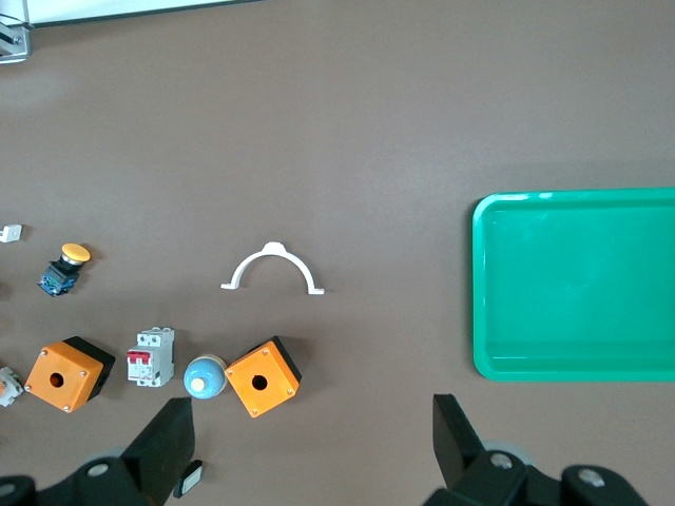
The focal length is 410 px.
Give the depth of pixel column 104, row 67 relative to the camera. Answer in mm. about 609 millimetres
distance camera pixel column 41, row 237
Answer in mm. about 634 millimetres
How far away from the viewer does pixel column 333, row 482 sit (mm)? about 627 millimetres
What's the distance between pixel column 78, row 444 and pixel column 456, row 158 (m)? about 0.740 metres
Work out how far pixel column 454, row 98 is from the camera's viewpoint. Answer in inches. about 22.7 inches
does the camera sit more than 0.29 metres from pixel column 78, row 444 yes
